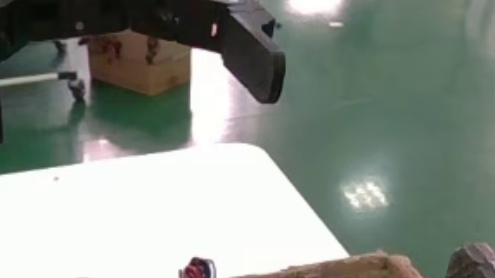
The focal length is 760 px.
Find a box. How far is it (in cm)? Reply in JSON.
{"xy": [137, 63], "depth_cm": 334.3}
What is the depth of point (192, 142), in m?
2.95
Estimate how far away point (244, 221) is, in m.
1.03
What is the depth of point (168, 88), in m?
3.38
